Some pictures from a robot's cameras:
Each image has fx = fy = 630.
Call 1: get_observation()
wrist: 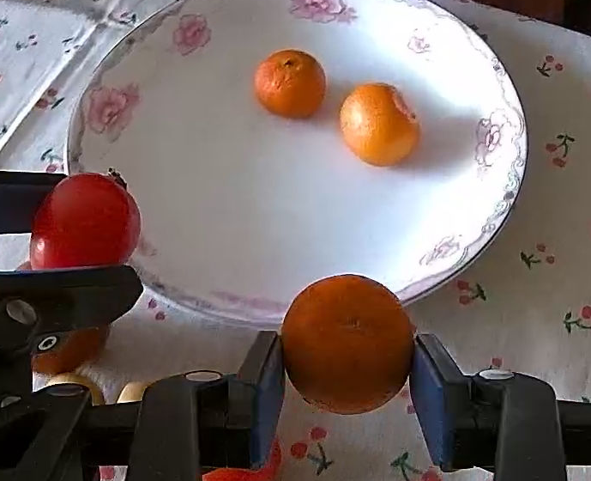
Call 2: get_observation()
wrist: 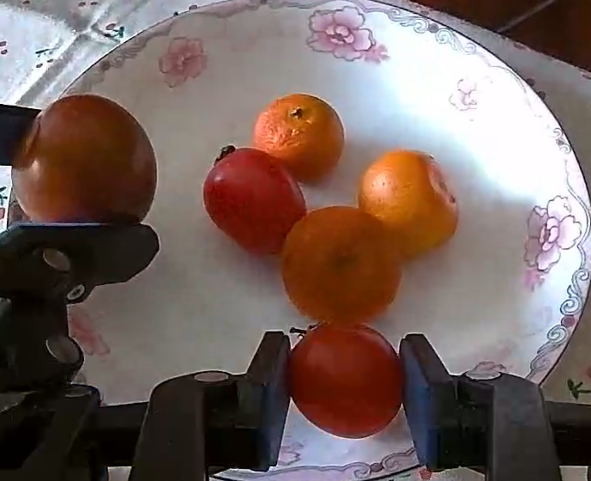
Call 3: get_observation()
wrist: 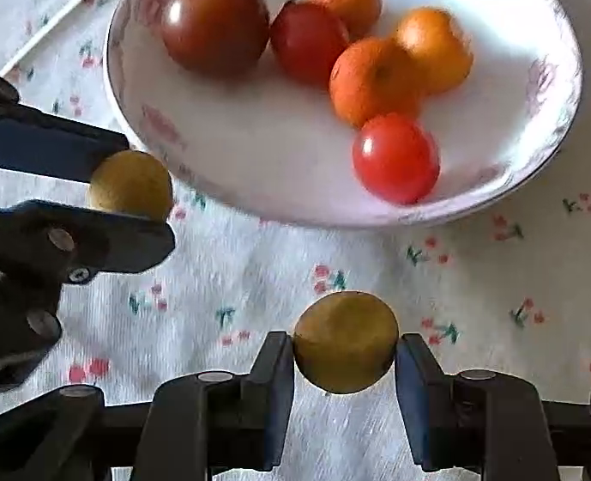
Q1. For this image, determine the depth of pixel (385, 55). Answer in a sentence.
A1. The range from the camera to pixel (385, 55) is 216 mm.

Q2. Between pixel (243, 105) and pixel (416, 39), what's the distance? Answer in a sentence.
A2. distance from pixel (243, 105) to pixel (416, 39) is roughly 72 mm

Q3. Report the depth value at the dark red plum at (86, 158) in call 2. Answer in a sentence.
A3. The dark red plum at (86, 158) in call 2 lies at roughly 161 mm from the camera.

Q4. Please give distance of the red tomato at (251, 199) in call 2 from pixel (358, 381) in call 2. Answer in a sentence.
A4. The distance from the red tomato at (251, 199) in call 2 to pixel (358, 381) in call 2 is 76 mm.

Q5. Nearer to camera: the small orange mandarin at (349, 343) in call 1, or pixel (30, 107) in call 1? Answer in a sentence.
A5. Of pixel (30, 107) in call 1 and the small orange mandarin at (349, 343) in call 1, the one nearer the lens is the small orange mandarin at (349, 343) in call 1.

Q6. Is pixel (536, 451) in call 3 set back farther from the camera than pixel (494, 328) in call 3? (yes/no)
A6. No

